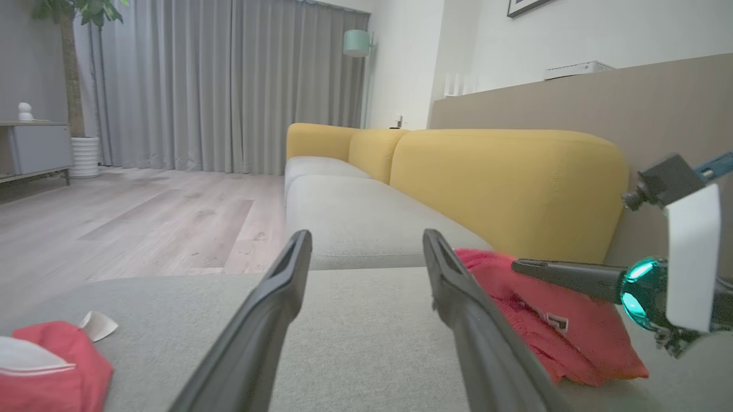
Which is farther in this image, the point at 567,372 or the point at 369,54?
the point at 369,54

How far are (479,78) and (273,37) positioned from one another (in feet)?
8.62

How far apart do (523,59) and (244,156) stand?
123.73 inches

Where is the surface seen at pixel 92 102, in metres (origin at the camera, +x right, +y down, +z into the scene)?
(-3.002, -1.276, 2.900)

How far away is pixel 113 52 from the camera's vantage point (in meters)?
2.85

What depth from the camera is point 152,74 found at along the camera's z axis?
9.887 feet

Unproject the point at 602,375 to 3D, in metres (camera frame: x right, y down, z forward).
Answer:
(0.221, 0.147, 0.250)

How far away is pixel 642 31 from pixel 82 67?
4.41 m

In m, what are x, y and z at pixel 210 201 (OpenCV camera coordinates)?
(-1.235, -0.140, 2.193)

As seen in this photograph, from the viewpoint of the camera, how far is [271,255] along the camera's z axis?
1380 mm

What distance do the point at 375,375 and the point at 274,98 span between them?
12.319 ft

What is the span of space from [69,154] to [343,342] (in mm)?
3055

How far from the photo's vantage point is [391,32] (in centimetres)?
269.6

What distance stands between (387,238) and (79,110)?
328.9 centimetres

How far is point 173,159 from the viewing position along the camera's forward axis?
3.30 metres

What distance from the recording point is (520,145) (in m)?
0.81

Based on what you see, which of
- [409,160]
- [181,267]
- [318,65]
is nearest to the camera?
[181,267]

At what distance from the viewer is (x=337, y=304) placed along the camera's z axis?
370mm

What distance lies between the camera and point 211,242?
4.732 ft

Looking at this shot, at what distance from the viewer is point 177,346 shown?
273 mm

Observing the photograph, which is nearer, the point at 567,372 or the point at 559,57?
the point at 567,372

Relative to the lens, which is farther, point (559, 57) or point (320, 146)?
point (320, 146)

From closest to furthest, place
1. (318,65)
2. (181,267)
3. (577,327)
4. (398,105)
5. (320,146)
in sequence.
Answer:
(577,327) < (181,267) < (398,105) < (320,146) < (318,65)
